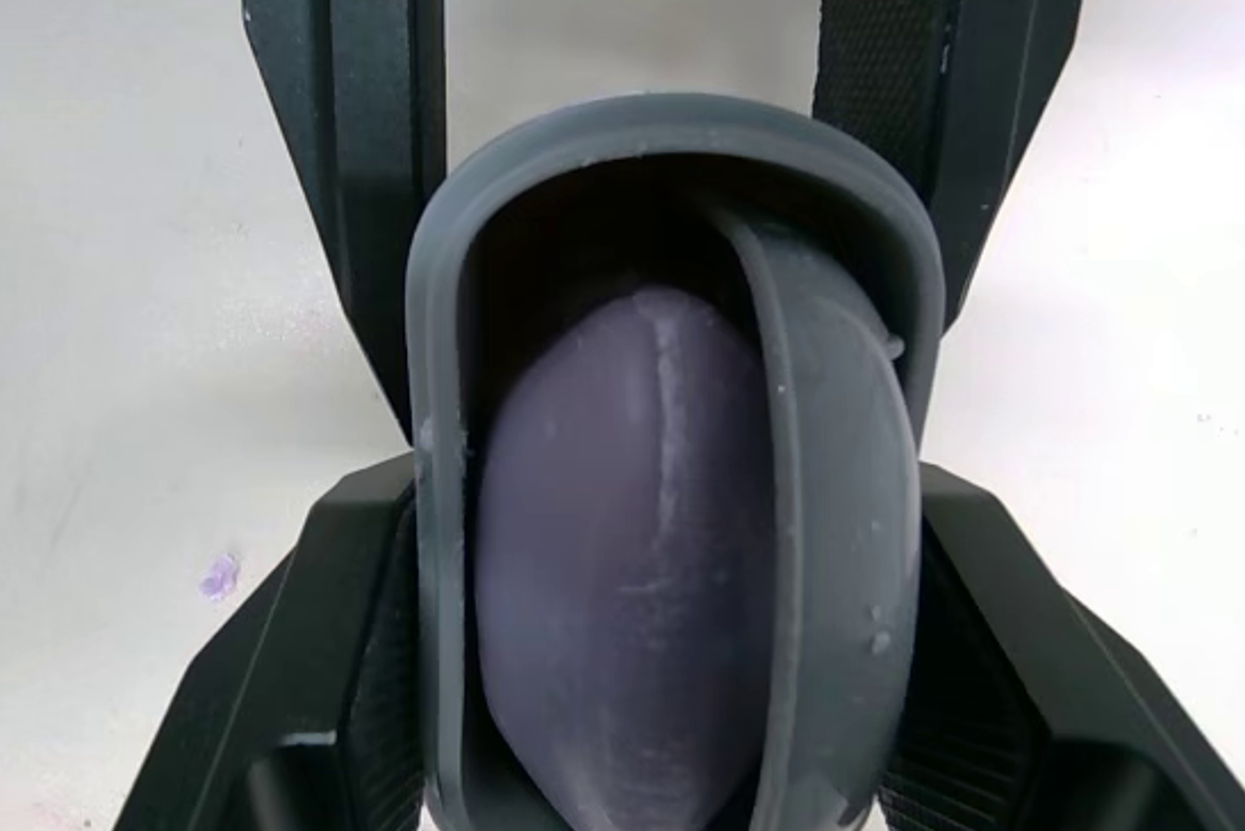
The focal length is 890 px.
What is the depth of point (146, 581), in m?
0.138
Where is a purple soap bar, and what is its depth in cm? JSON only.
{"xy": [624, 517], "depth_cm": 5.7}
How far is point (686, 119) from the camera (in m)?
0.065
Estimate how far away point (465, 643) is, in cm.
6.9
